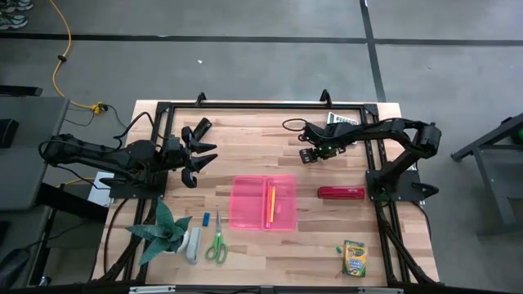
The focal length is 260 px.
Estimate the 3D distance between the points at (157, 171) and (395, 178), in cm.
77.3
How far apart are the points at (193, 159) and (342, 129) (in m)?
0.470
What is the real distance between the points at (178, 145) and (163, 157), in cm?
8.2
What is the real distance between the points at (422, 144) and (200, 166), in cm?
61.3
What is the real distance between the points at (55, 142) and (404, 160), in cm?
105.7
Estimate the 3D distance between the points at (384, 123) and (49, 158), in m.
0.976
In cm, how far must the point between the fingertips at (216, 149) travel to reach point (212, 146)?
1.6
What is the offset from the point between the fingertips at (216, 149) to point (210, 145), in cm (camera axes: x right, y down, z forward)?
-1.7, -1.2, 0.2
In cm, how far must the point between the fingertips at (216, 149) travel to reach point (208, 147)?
2.6
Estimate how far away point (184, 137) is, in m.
0.795
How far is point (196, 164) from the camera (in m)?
0.765
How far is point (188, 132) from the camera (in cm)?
79.3
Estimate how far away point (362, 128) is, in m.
0.782
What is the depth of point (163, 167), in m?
0.761
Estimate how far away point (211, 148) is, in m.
0.794
